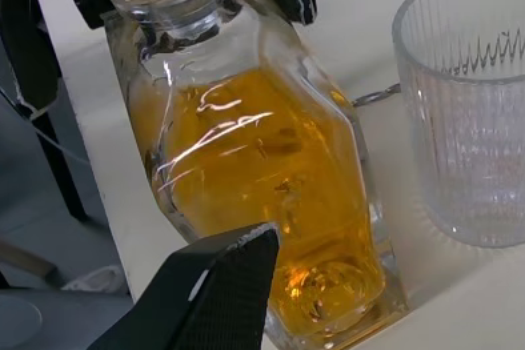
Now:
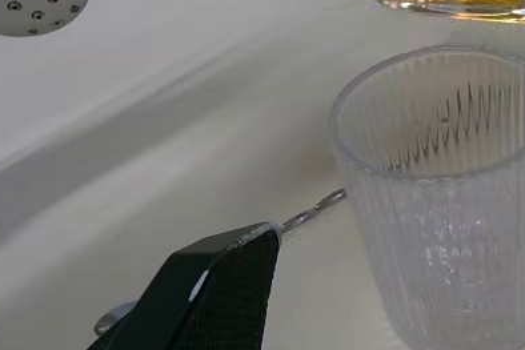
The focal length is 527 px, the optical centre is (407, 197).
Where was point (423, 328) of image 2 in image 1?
[450, 209]
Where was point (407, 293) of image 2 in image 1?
[441, 177]
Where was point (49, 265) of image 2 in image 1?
hidden
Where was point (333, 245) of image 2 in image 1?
[397, 129]
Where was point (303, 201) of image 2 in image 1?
[379, 86]
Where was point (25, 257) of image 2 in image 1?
hidden
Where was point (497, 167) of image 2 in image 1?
out of view
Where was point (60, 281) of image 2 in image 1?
hidden
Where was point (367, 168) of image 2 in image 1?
[422, 65]
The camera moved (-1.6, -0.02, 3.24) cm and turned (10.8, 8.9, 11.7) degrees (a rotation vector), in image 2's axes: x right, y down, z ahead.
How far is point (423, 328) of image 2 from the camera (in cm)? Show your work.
Match in image 1: (450, 209)
Lens distortion: small
Corrected for the turn = (450, 209) rotated by (-10.8, -8.9, -11.7) degrees = (380, 309)
Parallax in x = 380 − 423 = -43 px
Pixels from centre = 380 − 407 = -27 px
Depth = (focal length × move right − pixels from centre × move ahead) ÷ parallax = (527 × (-1.6) − (-27) × 3.24) ÷ (-43) = (-843.2 − (-87.48)) ÷ (-43) = -755.72 ÷ (-43) = 17.6 cm
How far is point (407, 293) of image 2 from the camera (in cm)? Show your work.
Match in image 1: (441, 177)
Lens distortion: small
Corrected for the turn = (441, 177) rotated by (-10.8, -8.9, -11.7) degrees = (365, 278)
Parallax in x = 365 − 407 = -42 px
Pixels from centre = 365 − 407 = -42 px
Depth = (focal length × move right − pixels from centre × move ahead) ÷ parallax = (527 × (-1.6) − (-42) × 3.24) ÷ (-42) = (-843.2 − (-136.08)) ÷ (-42) = -707.12 ÷ (-42) = 16.8 cm
